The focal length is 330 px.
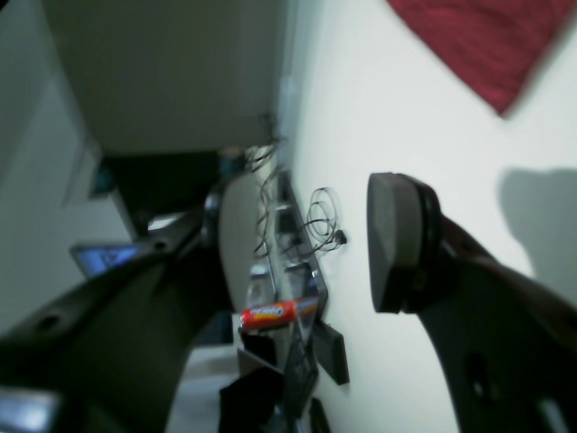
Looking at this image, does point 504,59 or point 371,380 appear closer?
point 504,59

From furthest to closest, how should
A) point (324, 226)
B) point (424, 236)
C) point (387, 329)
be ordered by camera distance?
1. point (324, 226)
2. point (387, 329)
3. point (424, 236)

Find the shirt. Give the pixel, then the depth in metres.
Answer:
(483, 41), 0.208 metres

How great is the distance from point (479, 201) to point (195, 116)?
30.51 inches

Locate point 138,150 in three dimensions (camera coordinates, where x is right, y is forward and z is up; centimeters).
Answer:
(-39.2, 90.9, 17.6)

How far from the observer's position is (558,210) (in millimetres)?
165

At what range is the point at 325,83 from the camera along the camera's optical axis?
0.528 m

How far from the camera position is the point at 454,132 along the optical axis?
24.2 centimetres

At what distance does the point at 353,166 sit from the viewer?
1.441ft

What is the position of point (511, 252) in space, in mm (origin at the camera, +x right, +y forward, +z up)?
(145, 197, -23)

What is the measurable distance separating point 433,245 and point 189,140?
906mm

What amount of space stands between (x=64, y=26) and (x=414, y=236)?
847mm

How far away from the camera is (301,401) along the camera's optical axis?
3.158 feet

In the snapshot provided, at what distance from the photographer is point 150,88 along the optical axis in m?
0.793

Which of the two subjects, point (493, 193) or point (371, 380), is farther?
point (371, 380)

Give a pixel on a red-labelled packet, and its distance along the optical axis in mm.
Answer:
(270, 314), 871 mm

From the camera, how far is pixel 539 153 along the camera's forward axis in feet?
0.569

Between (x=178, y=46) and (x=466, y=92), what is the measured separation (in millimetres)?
680

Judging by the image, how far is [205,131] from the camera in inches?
35.26
